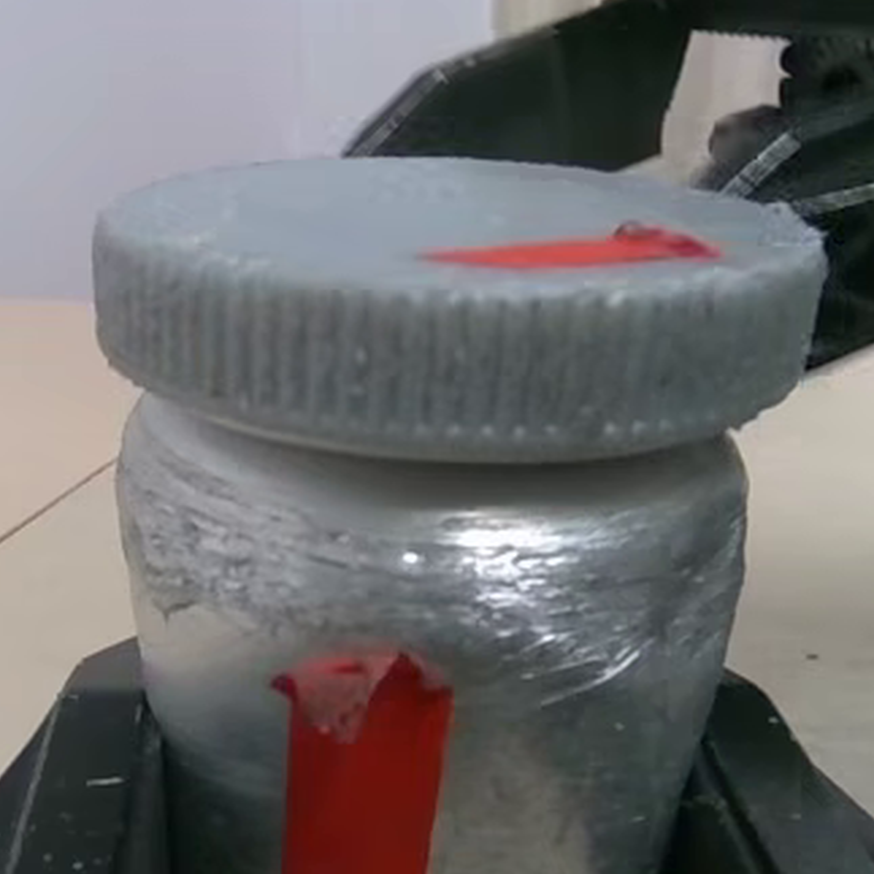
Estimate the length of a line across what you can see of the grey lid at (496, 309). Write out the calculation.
Actual size ≈ 4.2 cm
Opposite edges: (96, 309), (815, 309)
Size in pixels = 815 - 96 = 719 px
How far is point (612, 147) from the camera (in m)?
0.159
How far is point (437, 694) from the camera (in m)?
0.060
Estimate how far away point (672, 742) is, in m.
0.067
